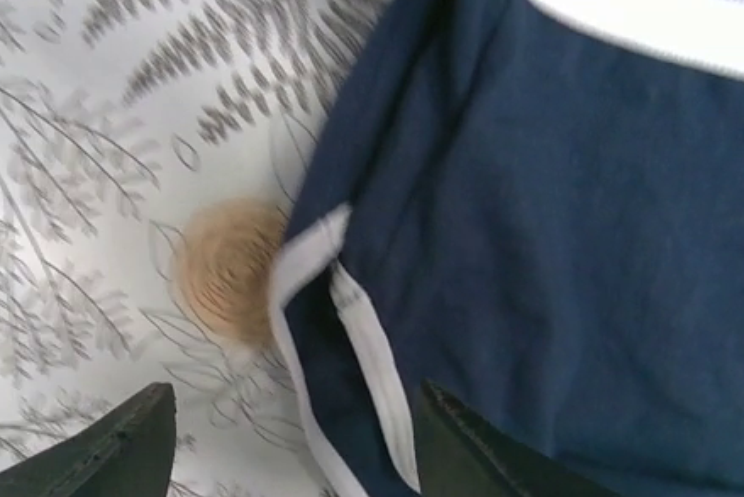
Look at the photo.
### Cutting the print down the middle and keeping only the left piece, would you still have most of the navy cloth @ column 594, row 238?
no

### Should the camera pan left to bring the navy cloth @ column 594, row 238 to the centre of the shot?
no

